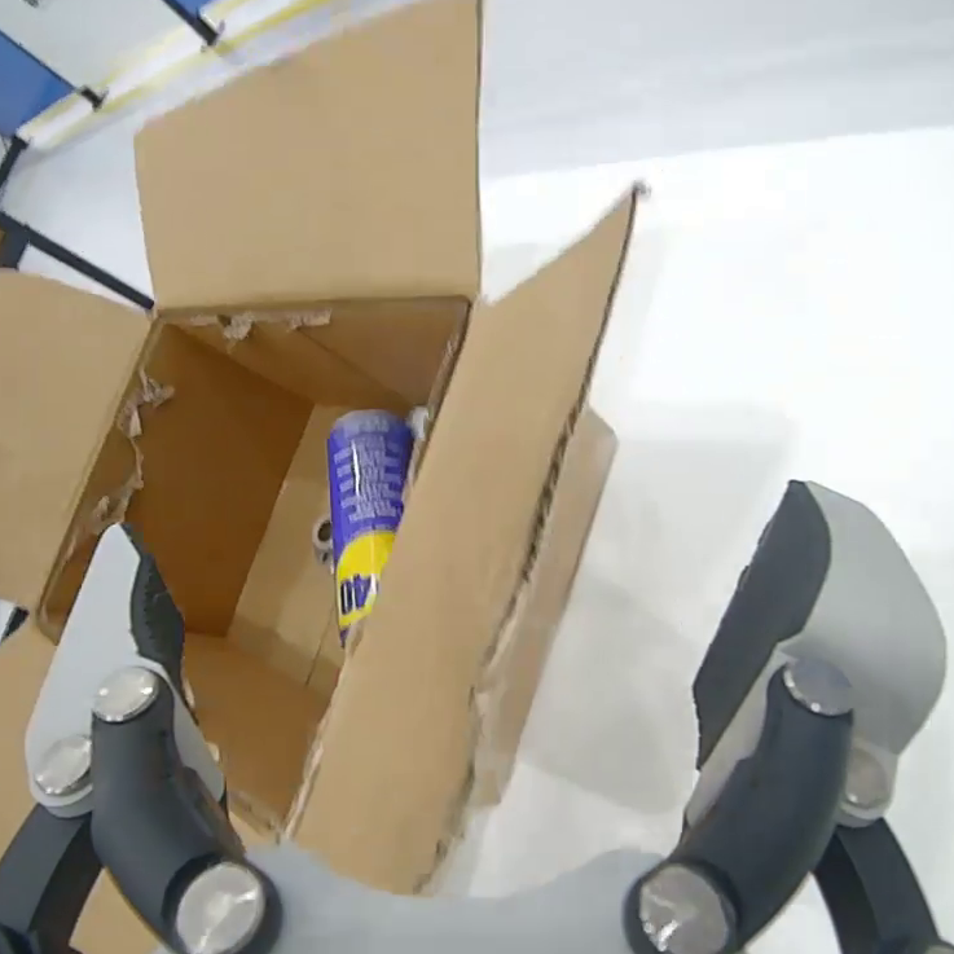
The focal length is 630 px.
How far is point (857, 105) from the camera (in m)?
1.045
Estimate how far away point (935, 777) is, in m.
0.260
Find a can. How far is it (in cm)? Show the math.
Position in the image: (369, 517)
Opposite edges: (339, 628), (376, 409)
Apparent size = sqrt((376 - 339)**2 + (628 - 409)**2) = 222 px
Actual size ~ 14.7 cm
Depth = focal length * actual size / apparent size = 630 * 14.7 / 222 = 41.7 cm
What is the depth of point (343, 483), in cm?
42.2
